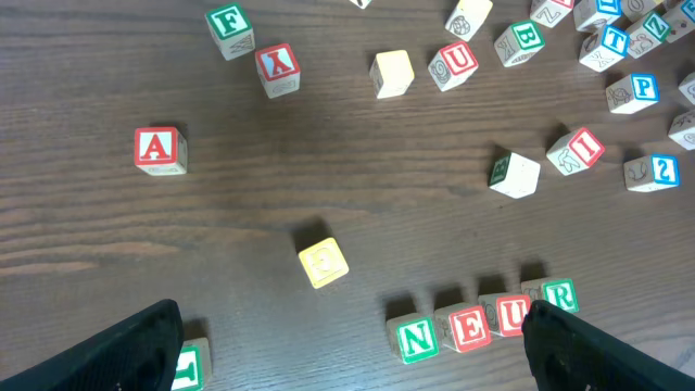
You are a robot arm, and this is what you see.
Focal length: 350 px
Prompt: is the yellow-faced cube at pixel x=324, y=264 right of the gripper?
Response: no

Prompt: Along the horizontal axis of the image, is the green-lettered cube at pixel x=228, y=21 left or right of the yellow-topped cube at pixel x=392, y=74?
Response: left

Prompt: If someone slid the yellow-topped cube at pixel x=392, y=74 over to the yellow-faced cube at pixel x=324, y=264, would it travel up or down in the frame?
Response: down

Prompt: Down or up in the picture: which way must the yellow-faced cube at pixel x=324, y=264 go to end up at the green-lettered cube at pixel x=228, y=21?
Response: up

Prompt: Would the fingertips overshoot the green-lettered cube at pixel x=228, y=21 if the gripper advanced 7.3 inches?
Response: no

